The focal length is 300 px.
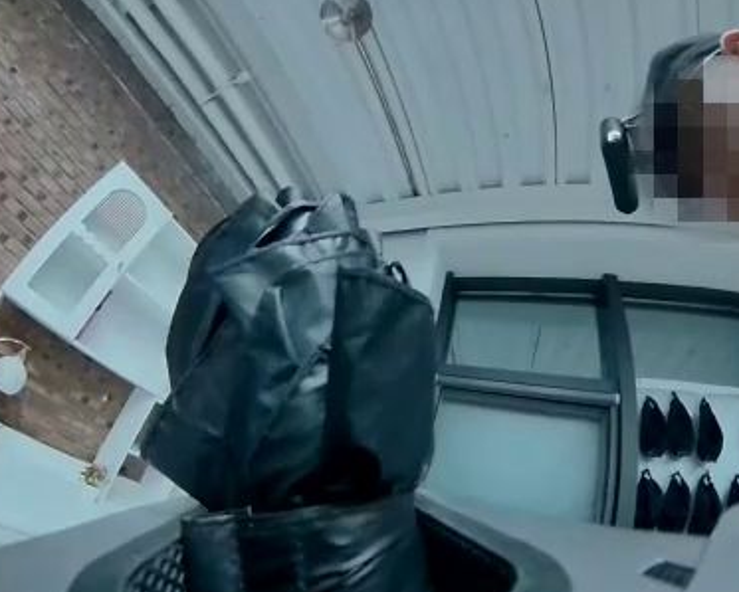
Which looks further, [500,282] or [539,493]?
[500,282]

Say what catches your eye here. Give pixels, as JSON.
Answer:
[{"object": "umbrella", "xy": [294, 394]}]

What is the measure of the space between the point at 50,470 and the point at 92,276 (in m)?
0.840

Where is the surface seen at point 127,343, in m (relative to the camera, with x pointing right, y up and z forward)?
(-1.123, -0.194, 1.105)

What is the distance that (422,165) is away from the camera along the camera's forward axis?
1793 mm

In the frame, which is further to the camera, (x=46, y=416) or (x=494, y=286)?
(x=494, y=286)

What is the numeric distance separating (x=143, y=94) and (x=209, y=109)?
41.6 centimetres

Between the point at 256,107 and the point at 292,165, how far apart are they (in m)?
0.460

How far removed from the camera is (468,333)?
6.057ft

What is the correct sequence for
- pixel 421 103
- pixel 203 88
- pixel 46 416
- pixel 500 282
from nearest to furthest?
pixel 46 416 → pixel 203 88 → pixel 421 103 → pixel 500 282

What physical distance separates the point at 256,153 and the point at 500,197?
55.81 inches

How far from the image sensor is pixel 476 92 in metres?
1.383

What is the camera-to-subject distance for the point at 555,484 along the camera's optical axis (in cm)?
105.4

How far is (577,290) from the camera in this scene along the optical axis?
1.666 meters

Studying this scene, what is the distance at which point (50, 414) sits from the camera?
0.776 metres

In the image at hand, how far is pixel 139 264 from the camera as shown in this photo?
1152 mm

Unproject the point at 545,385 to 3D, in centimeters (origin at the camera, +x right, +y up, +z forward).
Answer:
(82.4, -38.5, 127.2)

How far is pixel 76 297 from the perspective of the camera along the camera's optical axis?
0.756 meters
